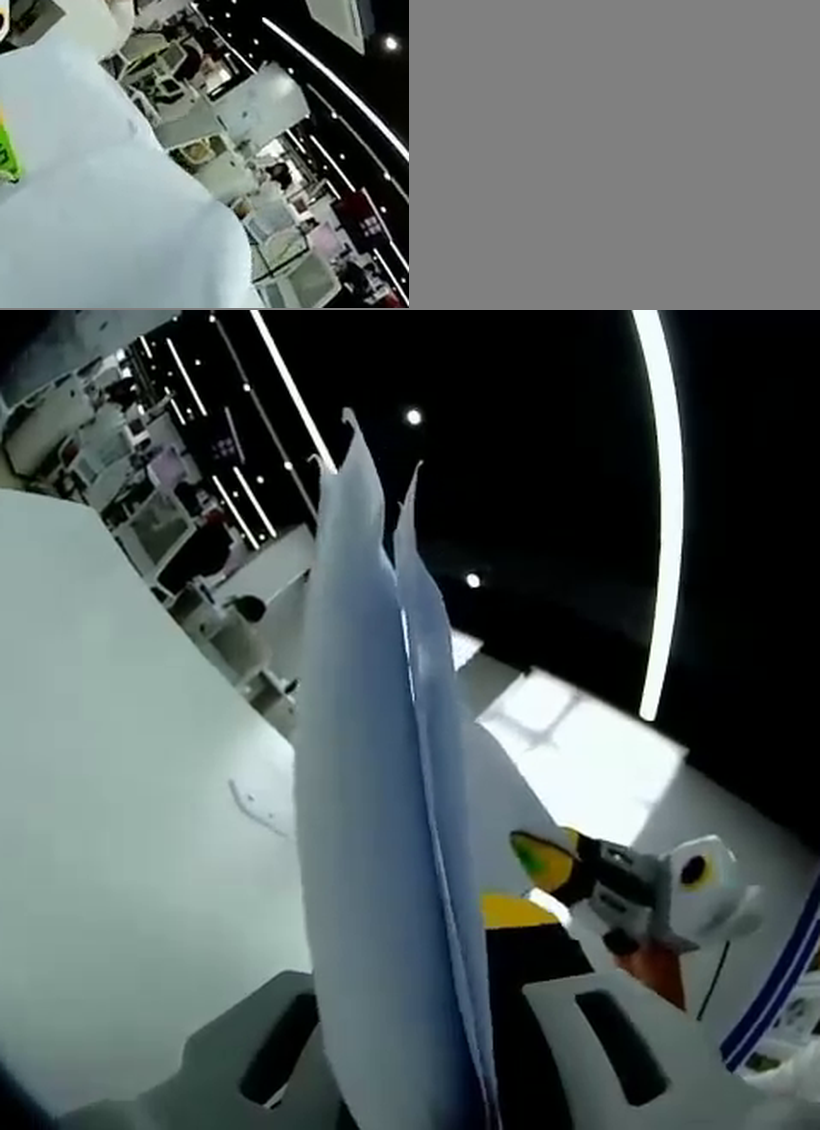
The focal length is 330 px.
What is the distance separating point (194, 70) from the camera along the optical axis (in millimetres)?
4340

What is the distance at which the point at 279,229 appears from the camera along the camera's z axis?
367.1 centimetres

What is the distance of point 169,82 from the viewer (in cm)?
419.5

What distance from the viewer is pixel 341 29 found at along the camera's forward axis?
3.118 meters

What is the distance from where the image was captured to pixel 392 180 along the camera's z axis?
476.9 cm

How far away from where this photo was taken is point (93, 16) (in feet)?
5.990

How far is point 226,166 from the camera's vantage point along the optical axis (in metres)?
3.617

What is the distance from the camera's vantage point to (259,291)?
88.67 inches

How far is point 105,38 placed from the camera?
194.9 cm
